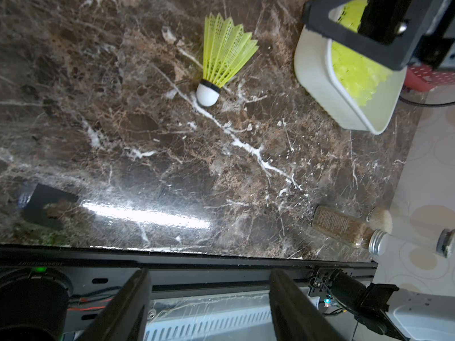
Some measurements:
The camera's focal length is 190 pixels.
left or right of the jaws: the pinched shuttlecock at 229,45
Easy: right.
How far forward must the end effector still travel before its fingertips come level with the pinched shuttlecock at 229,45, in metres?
The pinched shuttlecock at 229,45: 0.187 metres.
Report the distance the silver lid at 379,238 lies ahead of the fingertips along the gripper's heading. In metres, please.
Around 0.176 metres to go.
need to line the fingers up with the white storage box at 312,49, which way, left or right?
The answer is right.
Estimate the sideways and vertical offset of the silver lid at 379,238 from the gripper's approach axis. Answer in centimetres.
Shift 29.0 centimetres right and 15.4 centimetres down.
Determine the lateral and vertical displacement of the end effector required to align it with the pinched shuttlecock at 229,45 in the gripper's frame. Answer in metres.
Move 0.024 metres right and 0.108 metres up.
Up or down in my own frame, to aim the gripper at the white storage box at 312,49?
The gripper should go up.
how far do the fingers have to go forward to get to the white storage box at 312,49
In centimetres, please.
Estimated 24.2 centimetres.
